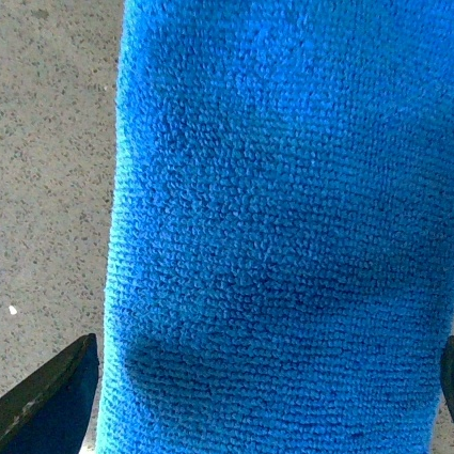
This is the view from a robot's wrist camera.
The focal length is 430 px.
the towel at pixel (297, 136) in-plane gripper correction ... 6 millimetres to the right, 48 millimetres up
the towel range from camera ... 90 millimetres
